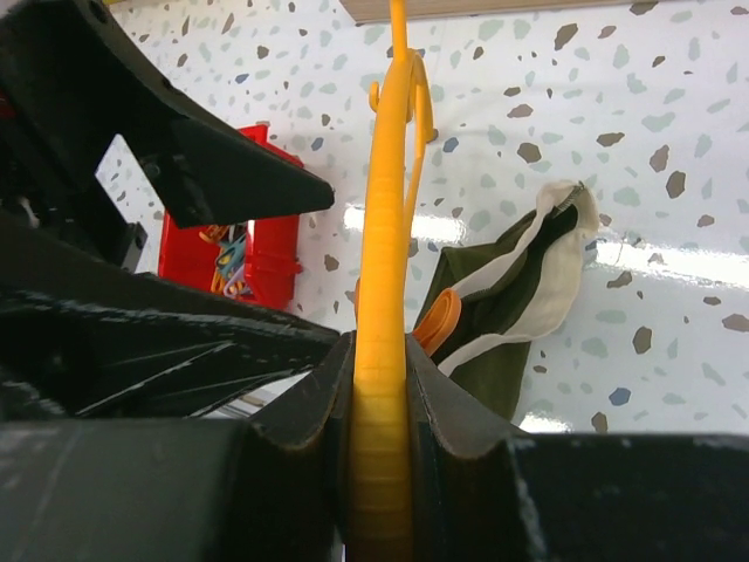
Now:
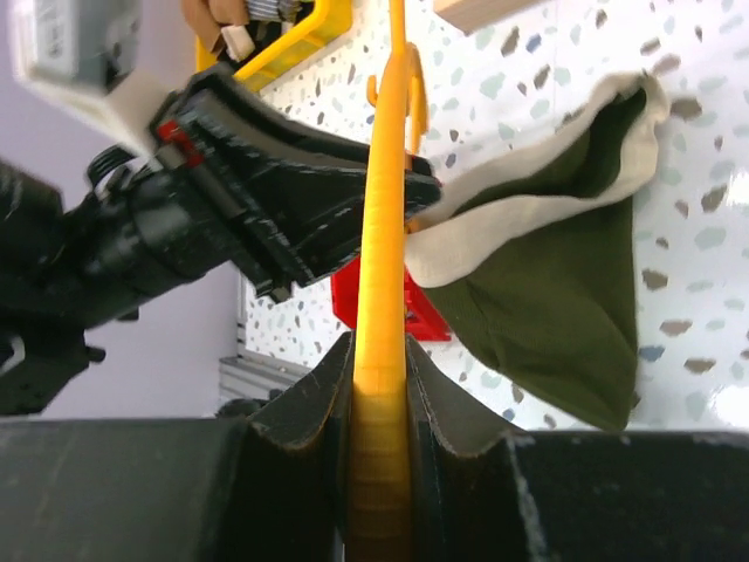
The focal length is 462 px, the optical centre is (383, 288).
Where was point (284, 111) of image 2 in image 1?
[138, 39]
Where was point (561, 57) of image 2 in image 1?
[439, 75]
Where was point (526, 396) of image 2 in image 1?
hidden
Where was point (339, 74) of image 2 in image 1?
[215, 20]
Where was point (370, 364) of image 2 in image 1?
moved
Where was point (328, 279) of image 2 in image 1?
[156, 238]
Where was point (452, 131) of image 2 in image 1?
[324, 115]
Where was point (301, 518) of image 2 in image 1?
on the gripper
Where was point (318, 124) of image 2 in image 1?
[179, 66]
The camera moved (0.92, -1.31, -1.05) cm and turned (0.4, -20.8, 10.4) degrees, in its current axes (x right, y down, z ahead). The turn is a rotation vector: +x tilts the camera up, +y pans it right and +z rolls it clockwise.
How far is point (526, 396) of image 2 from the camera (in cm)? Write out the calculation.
Same point in image 1: hidden, so can't triangulate
Depth ≈ 43.4 cm
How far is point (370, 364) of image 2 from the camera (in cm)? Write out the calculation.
Same point in image 1: it moved, so can't triangulate
Depth ≈ 10.0 cm
